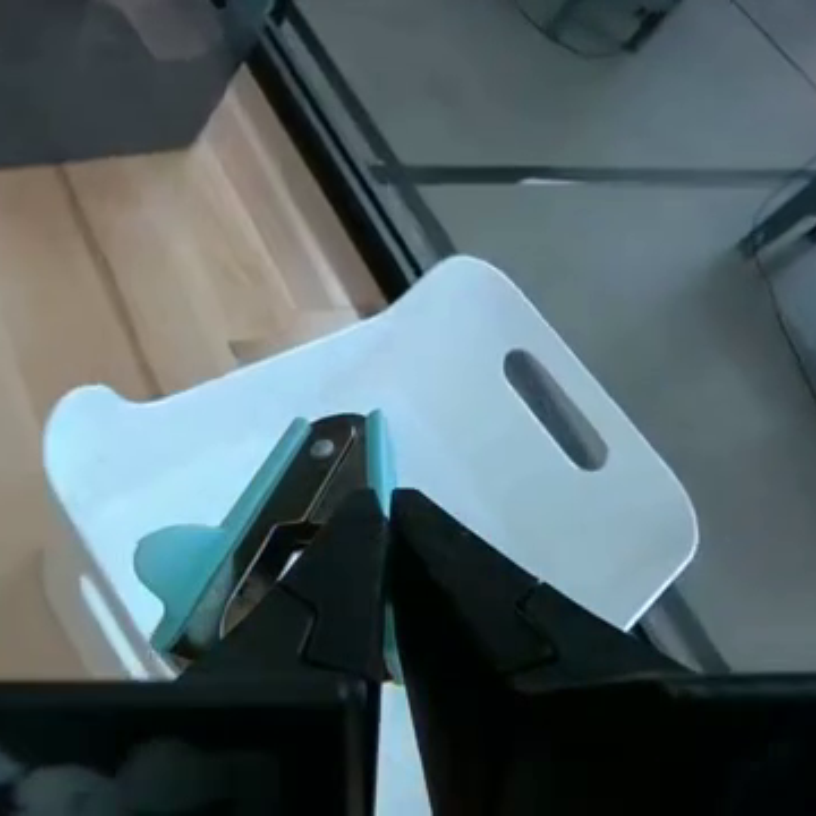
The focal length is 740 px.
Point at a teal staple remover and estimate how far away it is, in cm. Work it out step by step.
Position in the image: (209, 567)
Opposite edges: (164, 603), (386, 431)
Size in the image = √((386 - 164)² + (603 - 431)²) = 281 px
Real size ≈ 4.8 cm
Depth = focal length × real size / size in the image = 740 × 4.8 / 281 = 12.6 cm
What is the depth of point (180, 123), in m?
0.360
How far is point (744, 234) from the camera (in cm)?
278.4
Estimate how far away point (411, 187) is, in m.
2.067
